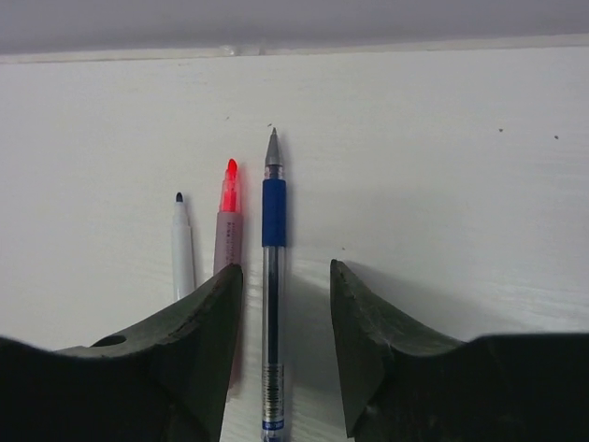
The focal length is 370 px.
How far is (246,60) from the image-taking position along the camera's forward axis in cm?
18.3

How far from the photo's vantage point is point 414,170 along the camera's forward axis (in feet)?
0.478

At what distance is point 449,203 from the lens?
0.457 ft

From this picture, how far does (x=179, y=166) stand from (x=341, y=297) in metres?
0.118

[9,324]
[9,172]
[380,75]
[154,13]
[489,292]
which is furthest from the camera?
[9,172]

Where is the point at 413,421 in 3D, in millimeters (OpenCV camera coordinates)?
(16, 27, 48)

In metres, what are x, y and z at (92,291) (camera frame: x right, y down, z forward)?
(-0.106, 0.037, 0.192)

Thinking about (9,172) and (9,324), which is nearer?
(9,324)

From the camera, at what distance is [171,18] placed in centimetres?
18.5

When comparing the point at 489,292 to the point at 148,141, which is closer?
the point at 489,292

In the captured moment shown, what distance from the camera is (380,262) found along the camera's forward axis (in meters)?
0.144

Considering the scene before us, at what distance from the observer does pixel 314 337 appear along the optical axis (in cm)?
14.8

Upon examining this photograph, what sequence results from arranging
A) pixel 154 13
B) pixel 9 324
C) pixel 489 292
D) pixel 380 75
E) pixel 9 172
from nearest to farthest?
pixel 489 292 < pixel 380 75 < pixel 154 13 < pixel 9 324 < pixel 9 172

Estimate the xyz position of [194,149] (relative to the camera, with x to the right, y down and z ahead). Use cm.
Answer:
(-5.0, -3.6, 18.5)

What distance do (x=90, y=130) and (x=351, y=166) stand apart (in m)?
0.156

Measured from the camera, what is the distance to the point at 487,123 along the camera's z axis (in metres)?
0.140

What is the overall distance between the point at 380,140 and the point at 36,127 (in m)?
0.212

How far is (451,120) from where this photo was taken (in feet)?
0.474

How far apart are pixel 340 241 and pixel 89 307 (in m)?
0.137

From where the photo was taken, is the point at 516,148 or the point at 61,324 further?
the point at 61,324

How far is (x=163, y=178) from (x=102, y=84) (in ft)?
0.261

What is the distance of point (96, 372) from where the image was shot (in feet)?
0.147

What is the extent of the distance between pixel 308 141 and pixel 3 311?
20.1 cm
